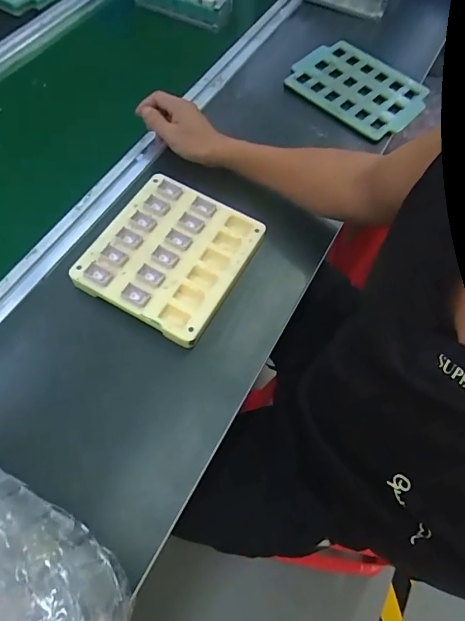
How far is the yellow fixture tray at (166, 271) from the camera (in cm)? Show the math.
Edges: (109, 223), (229, 290)
Actual size ≈ 17.8 cm
Apparent size = √((229 − 109)² + (290 − 223)²) = 137 px
Focal length ≈ 410 px
Depth = focal length × actual size ÷ apparent size = 410 × 17.8 ÷ 137 = 53.3 cm
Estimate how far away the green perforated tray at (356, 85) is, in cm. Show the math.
Edges: (303, 57), (410, 122)
Actual size ≈ 22.4 cm
Apparent size = √((410 − 303)² + (122 − 57)²) = 125 px
Depth = focal length × actual size ÷ apparent size = 410 × 22.4 ÷ 125 = 73.5 cm
